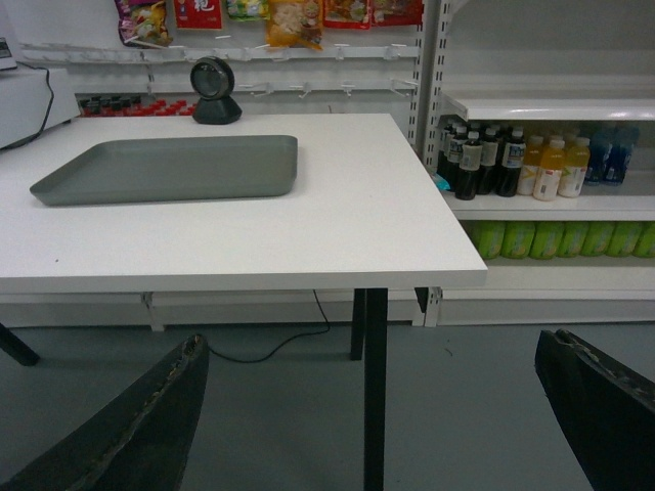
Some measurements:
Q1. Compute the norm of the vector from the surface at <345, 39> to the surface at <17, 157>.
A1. roughly 99 cm

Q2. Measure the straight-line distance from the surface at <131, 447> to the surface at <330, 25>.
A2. It comes to 142 cm.

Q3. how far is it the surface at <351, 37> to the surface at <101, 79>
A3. 84 cm or so.

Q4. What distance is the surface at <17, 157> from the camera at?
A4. 72 cm or so.

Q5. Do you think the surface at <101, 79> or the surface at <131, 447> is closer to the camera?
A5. I'd say the surface at <131, 447>.

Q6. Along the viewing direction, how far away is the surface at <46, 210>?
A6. 53 cm.

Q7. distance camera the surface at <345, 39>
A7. I'd say 131 cm.

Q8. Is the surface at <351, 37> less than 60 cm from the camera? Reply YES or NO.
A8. NO.

